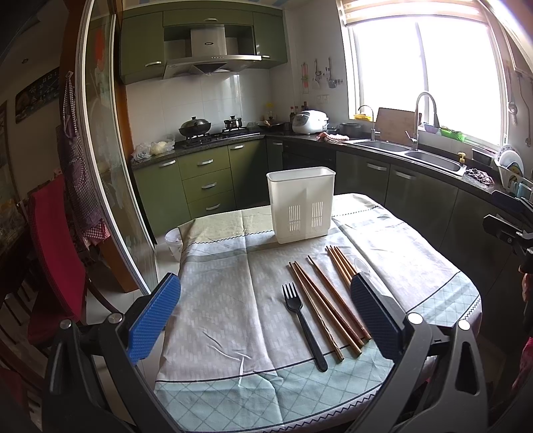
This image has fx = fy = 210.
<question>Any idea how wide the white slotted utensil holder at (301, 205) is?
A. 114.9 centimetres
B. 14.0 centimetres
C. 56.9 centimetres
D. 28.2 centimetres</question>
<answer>B</answer>
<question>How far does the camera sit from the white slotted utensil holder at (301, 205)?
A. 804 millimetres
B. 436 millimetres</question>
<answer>B</answer>
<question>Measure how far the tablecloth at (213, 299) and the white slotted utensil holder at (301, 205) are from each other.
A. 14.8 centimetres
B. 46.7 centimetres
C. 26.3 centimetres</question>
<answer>C</answer>
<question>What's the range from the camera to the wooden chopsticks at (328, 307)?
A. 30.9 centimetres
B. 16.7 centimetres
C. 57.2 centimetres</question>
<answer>A</answer>
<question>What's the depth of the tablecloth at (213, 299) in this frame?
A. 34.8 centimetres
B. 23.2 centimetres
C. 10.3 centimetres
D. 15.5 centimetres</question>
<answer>A</answer>
